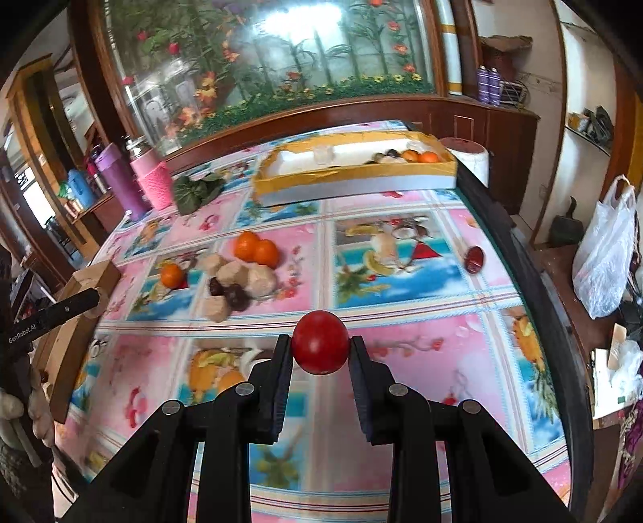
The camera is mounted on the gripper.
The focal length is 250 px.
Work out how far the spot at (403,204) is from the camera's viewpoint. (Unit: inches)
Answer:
11.7 inches.
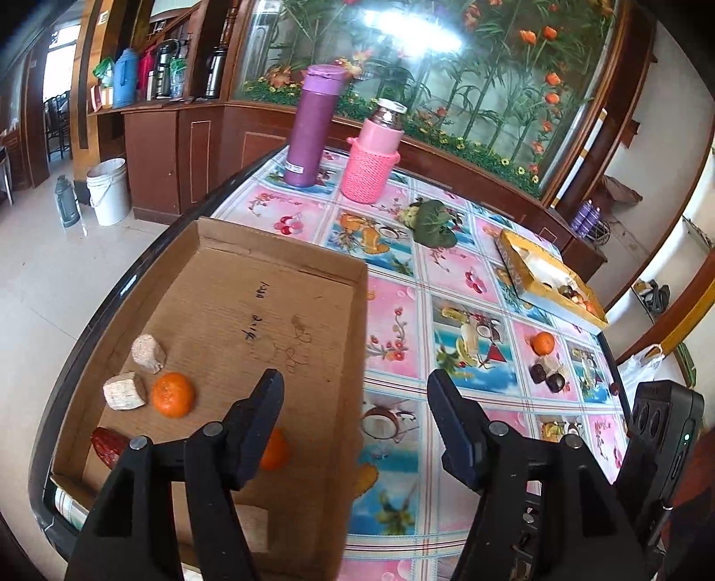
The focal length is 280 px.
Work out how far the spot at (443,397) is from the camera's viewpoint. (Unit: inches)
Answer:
3.7 inches.
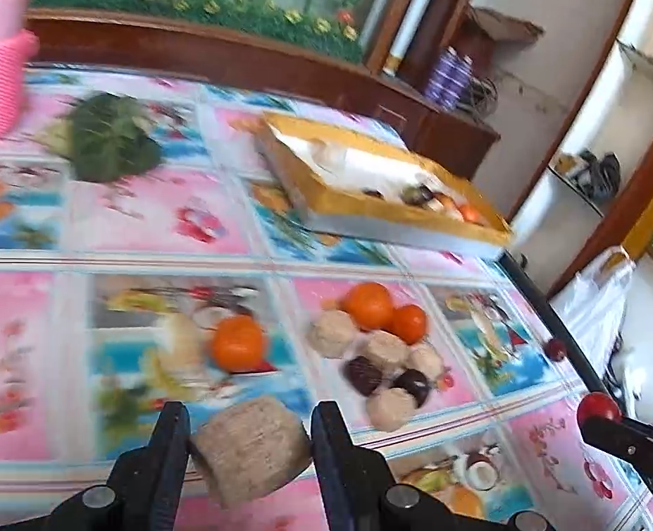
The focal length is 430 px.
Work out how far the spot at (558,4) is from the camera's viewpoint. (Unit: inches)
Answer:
54.2 inches.
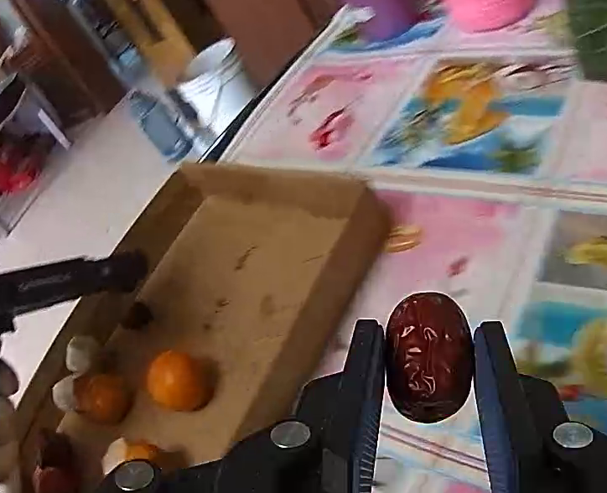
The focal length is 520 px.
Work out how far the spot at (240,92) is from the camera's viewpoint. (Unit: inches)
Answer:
76.9 inches.
